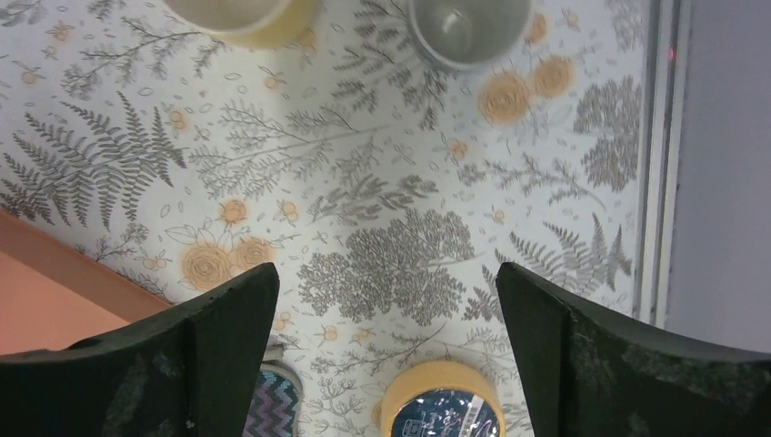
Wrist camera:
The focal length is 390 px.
Holding the grey cup at (466,31) still, which way must the gripper be shifted, right or left as the camera sees it, to end up at the grey cup at (466,31)?
right
Suppose the grey cup at (466,31) is to be moved into the cream mug at (285,18)'s column of the photo. Is the needed shift toward the right?
no
